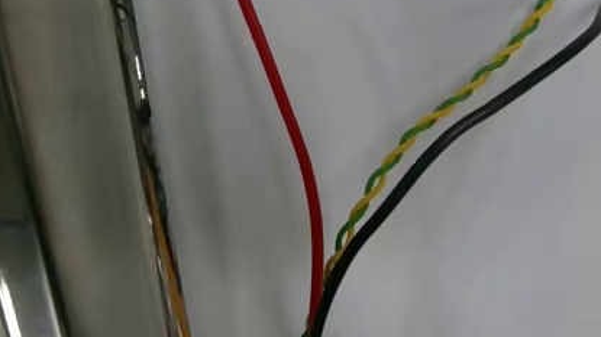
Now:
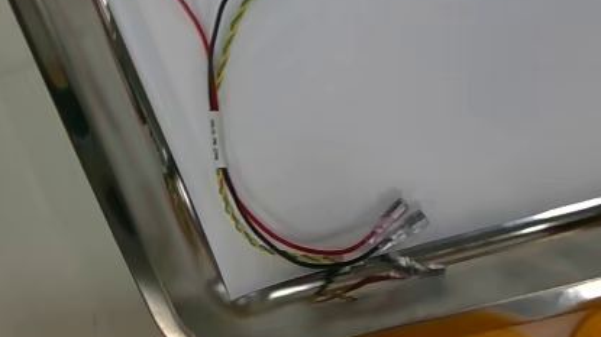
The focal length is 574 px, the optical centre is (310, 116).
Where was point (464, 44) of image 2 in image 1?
out of view
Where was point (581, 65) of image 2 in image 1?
out of view
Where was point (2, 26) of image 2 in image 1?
out of view
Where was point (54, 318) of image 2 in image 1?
out of view
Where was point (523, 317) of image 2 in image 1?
out of view
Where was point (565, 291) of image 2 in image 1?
out of view
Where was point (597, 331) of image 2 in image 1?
out of view
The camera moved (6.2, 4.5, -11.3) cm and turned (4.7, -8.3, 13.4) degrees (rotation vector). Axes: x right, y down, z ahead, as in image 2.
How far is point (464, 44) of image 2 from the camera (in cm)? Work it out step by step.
In image 1: out of view, so can't triangulate
Depth ≈ 21.4 cm
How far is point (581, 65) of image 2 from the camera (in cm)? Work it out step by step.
In image 1: out of view, so can't triangulate
Depth ≈ 21.1 cm
